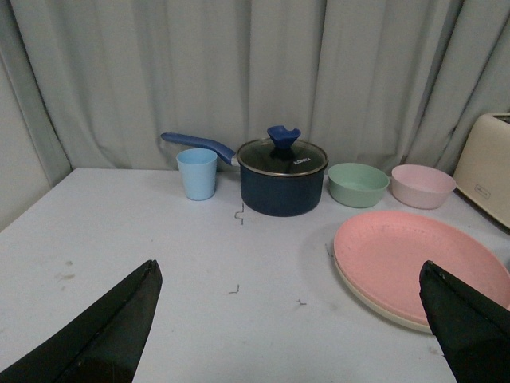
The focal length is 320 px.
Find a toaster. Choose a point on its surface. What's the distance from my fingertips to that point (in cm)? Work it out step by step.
Where the fingertips would meet: pixel (282, 263), depth ≈ 10.2 cm
Toaster: pixel (482, 171), depth ≈ 59.7 cm
Forward = object depth - fingertip depth = 59.7 - 10.2 = 49.5 cm
Right of the fingertips ≈ 42.2 cm
Down from the fingertips ≈ -6.7 cm
Distance = √(forward² + right² + down²) = √(49.5² + 42.2² + (-6.7)²) = 65.4 cm
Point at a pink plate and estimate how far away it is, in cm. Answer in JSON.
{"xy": [383, 247], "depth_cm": 49.8}
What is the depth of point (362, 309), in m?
0.404
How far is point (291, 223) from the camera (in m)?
0.565
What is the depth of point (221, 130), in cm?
65.3
